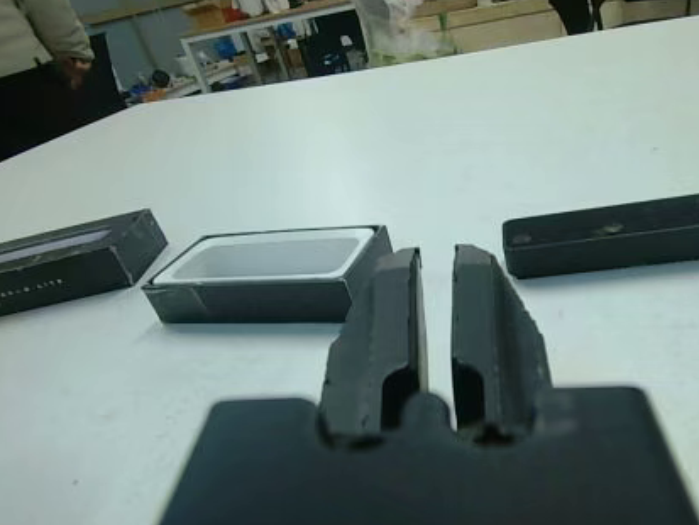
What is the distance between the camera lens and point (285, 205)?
0.361 metres

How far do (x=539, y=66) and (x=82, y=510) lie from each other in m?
0.545

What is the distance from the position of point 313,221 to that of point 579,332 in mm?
194

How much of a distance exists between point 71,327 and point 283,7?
3.580 m

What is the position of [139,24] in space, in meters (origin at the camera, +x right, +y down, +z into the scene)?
(-1.747, -2.016, 4.712)

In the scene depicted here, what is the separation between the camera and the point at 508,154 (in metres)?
0.331

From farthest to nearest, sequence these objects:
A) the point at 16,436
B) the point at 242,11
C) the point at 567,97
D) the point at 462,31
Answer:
the point at 242,11, the point at 462,31, the point at 567,97, the point at 16,436

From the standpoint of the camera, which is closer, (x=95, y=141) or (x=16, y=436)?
(x=16, y=436)

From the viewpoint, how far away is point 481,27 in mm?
2565

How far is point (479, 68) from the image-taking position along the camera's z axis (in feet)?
1.950

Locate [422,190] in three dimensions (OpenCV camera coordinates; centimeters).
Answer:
(4.6, -4.6, 31.8)

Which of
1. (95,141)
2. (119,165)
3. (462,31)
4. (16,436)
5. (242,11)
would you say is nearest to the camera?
(16,436)

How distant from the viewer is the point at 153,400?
20.8 cm

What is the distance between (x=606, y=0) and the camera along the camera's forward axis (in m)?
2.207

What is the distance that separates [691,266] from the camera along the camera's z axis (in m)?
0.177

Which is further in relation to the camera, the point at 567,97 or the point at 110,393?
the point at 567,97

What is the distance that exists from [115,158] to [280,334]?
1.668 feet

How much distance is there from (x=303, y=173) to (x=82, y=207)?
21.2 cm

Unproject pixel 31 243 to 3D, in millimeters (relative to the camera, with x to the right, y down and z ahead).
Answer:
(-192, -11, 346)

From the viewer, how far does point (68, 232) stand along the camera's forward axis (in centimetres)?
34.5

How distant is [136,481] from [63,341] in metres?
0.128

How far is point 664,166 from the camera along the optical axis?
253mm

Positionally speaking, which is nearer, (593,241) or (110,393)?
(593,241)
